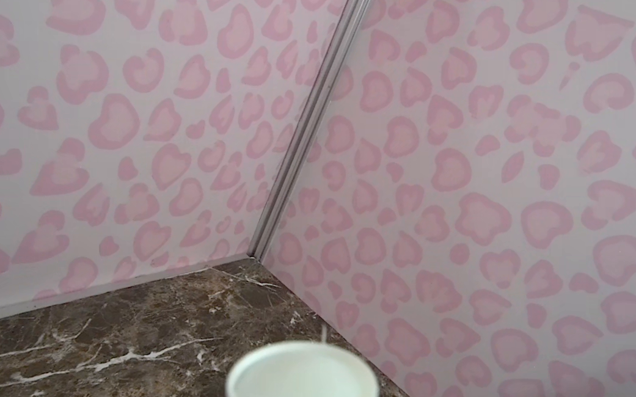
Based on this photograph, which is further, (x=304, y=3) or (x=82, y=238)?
(x=304, y=3)

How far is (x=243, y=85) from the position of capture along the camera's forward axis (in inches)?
27.33

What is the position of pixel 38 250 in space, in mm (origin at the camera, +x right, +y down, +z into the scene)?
(-376, 67, 529)

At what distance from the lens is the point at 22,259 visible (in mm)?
516

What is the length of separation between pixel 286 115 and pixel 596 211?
54.2 centimetres

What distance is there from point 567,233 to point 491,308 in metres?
0.164

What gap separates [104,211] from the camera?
58.6 cm

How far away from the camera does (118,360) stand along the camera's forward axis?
51.0cm

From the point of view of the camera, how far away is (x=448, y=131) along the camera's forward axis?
2.447 feet

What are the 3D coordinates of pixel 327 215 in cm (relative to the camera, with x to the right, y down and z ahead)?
(1.7, 3.7, 87.4)

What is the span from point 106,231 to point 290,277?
43.0 cm

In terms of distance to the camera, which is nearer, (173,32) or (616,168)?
(173,32)

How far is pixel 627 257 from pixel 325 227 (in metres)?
0.509

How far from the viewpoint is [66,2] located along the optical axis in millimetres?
440

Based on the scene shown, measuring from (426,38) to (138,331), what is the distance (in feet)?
2.160

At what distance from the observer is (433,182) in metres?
0.762

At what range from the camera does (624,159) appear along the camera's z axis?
0.625 meters

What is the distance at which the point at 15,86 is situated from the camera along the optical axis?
0.432 metres

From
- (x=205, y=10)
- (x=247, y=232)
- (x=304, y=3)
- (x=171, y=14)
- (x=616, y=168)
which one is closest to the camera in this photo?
(x=171, y=14)

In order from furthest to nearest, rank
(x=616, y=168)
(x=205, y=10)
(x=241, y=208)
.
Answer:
(x=241, y=208) → (x=616, y=168) → (x=205, y=10)

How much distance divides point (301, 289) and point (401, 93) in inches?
17.22

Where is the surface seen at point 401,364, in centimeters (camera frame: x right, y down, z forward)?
(16.2, 30.8, 79.7)

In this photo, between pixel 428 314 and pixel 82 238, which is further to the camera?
pixel 428 314
